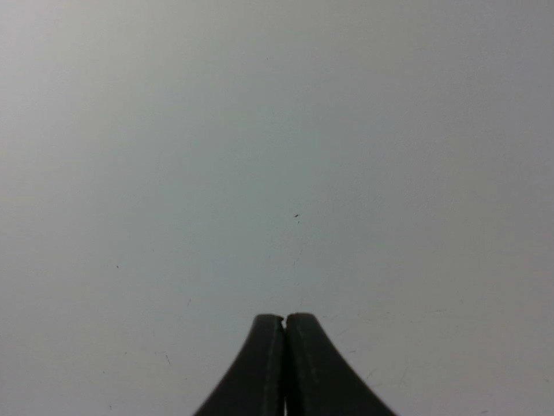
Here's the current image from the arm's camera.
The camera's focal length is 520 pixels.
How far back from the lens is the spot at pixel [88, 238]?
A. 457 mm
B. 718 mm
A
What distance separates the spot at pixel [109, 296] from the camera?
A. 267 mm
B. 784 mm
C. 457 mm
C
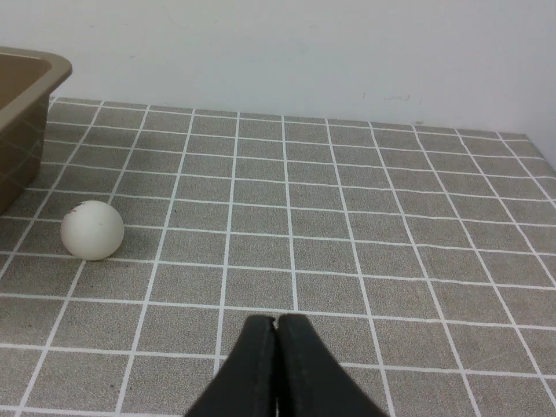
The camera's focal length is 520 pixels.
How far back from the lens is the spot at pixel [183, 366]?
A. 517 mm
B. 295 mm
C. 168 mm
B
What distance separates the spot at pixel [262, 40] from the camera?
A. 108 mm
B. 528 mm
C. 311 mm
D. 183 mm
B
